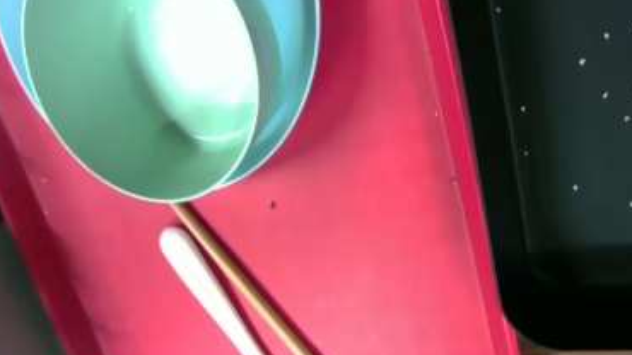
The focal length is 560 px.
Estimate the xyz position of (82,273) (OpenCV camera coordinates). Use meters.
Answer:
(-0.149, 0.063, 0.380)

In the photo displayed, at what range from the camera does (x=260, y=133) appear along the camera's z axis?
242mm

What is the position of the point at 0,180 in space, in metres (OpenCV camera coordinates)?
(-0.192, 0.002, 0.368)

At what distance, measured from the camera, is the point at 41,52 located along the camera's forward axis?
0.887 feet

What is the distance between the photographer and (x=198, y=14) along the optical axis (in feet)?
0.919

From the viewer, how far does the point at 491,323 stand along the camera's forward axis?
0.268 meters

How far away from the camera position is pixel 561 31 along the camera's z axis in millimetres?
216

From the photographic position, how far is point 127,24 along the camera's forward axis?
0.966 feet

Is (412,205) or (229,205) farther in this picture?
(229,205)

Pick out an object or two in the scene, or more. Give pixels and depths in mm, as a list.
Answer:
- red tray (429, 277): 276 mm

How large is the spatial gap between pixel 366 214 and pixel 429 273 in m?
0.044

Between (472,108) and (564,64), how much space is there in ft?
0.166

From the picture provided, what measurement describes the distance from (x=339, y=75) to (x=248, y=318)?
156mm

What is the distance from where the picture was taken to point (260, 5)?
25.5cm

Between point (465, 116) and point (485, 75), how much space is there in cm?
2.7

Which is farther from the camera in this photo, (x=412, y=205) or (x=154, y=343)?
(x=154, y=343)

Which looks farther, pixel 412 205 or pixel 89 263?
pixel 89 263

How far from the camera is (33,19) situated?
0.263 m
